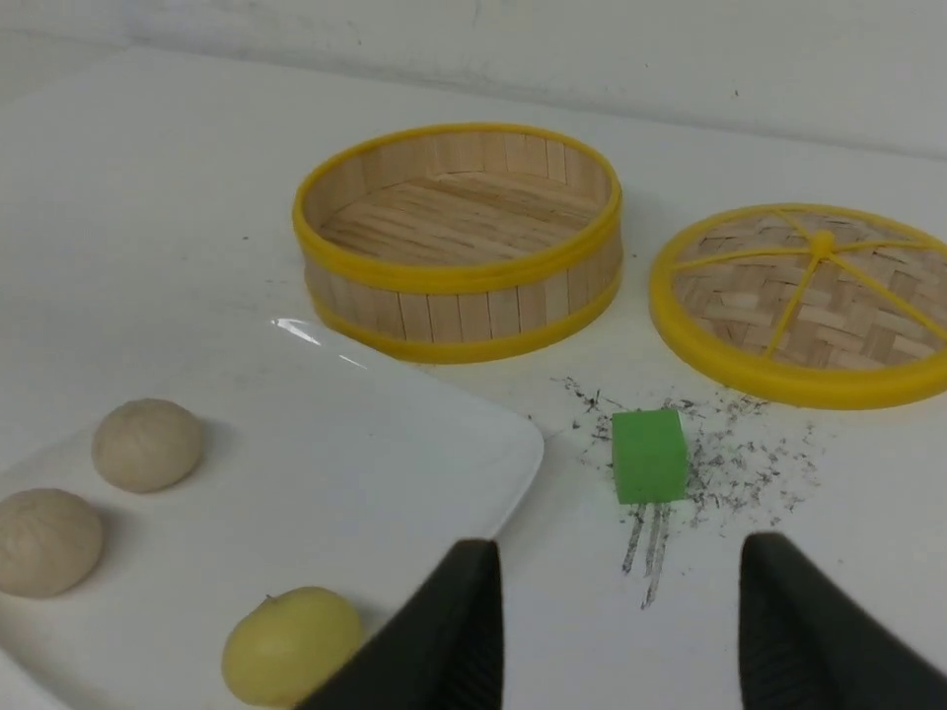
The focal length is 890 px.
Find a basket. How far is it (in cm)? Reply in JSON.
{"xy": [457, 218], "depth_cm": 65.0}
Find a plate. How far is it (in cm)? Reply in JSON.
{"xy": [369, 466], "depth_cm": 47.9}
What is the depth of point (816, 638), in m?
0.09
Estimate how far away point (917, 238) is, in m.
0.62
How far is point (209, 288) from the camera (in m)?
0.63
